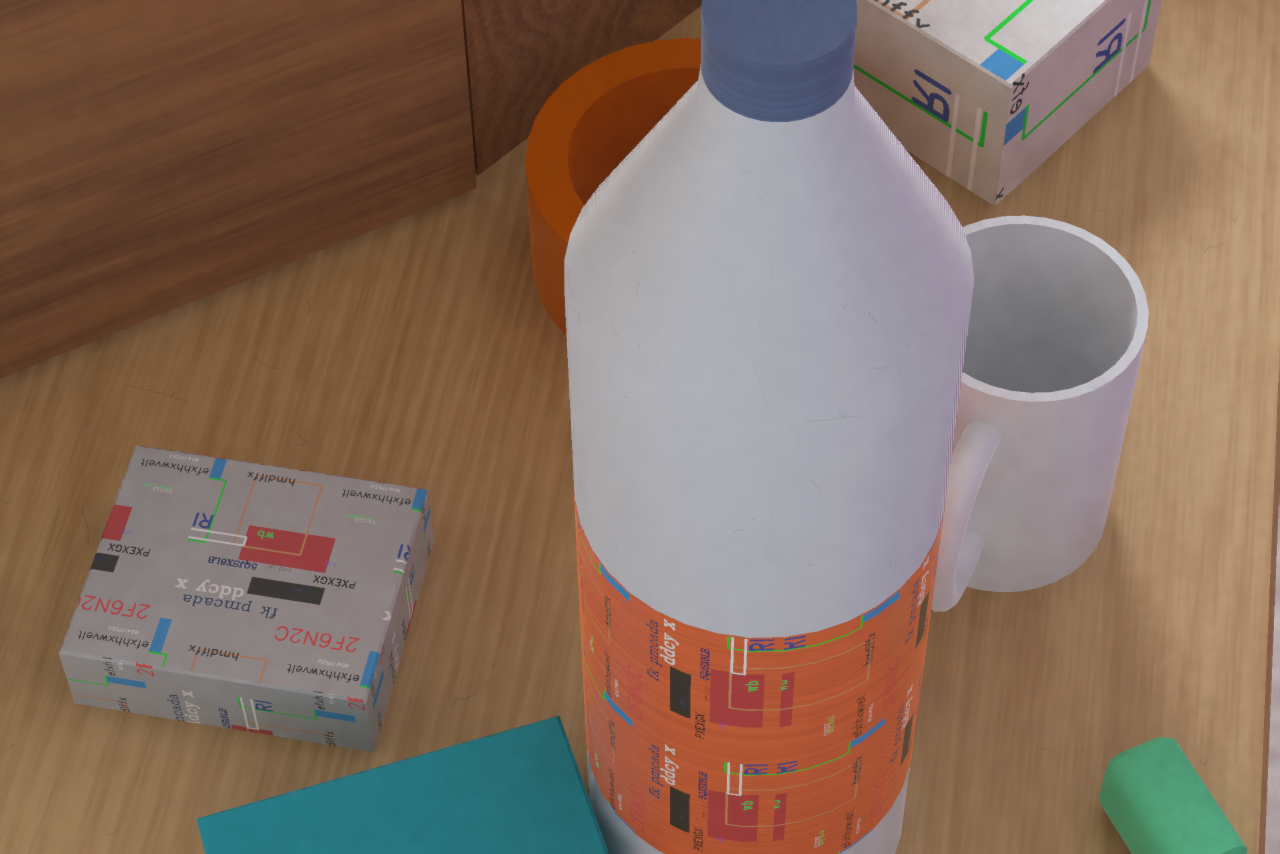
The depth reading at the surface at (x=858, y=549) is 62 centimeters.
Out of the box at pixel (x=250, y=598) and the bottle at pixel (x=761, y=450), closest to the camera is the bottle.
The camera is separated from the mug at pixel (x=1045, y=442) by 78 centimeters.
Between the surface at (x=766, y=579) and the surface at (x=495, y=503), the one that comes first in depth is the surface at (x=766, y=579).
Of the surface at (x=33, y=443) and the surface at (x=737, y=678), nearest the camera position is the surface at (x=737, y=678).
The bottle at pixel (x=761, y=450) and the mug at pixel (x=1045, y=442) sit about 21 centimeters from each other.
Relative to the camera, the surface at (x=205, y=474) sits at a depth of 83 centimeters.
